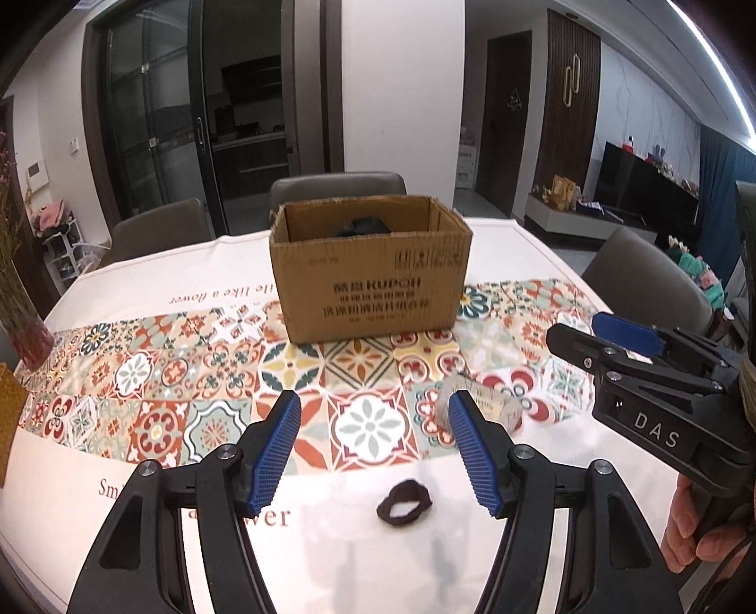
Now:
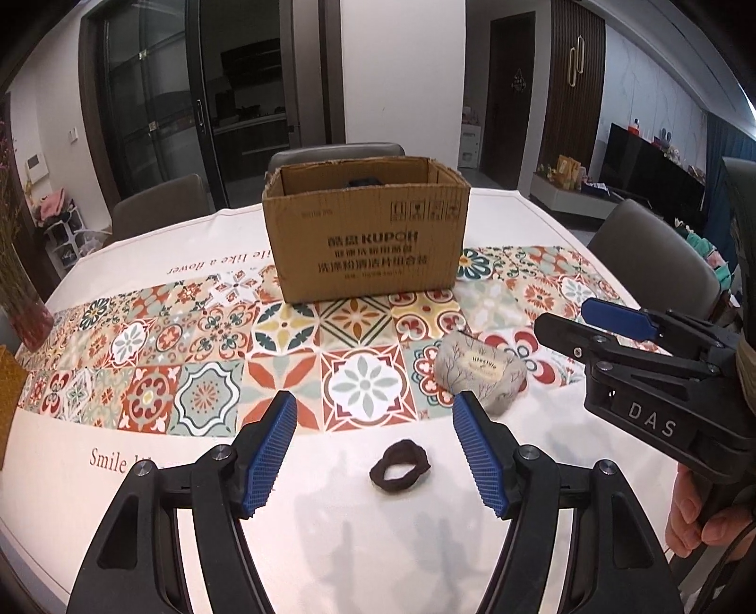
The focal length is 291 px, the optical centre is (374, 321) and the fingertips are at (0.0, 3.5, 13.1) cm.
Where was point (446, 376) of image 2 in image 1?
[446, 419]
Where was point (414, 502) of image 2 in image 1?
[417, 535]
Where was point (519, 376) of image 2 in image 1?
[515, 417]
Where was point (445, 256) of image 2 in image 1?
[446, 299]
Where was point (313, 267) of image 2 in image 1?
[318, 311]
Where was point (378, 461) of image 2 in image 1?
[384, 499]
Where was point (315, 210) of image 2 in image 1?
[322, 258]
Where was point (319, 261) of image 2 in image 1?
[324, 306]
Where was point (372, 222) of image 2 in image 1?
[376, 269]
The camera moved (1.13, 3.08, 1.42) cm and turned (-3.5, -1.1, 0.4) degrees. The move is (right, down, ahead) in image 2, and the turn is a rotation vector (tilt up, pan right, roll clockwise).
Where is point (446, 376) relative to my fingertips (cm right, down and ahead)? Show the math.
Same point in image 1: (446, 419)
Lens distortion: too large to triangulate
Estimated depth ≈ 27.4 cm
Right of the camera ≈ 7.0 cm
Down from the camera ≈ 5.3 cm
Offset = (right, down, depth) - fingertips = (7.0, 5.3, 27.4) - (0.0, 3.5, 13.1) = (7.0, 1.8, 14.3) cm
Is that point where the fingertips would close? no
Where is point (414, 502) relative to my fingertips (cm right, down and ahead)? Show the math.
Same point in image 1: (417, 535)
Lens distortion: too large to triangulate
Estimated depth ≈ 21.0 cm
Right of the camera ≈ 3.4 cm
Down from the camera ≈ 15.3 cm
Offset = (right, down, depth) - fingertips = (3.4, 15.3, 21.0) - (0.0, 3.5, 13.1) = (3.4, 11.8, 7.9) cm
Is that point where the fingertips would close? no
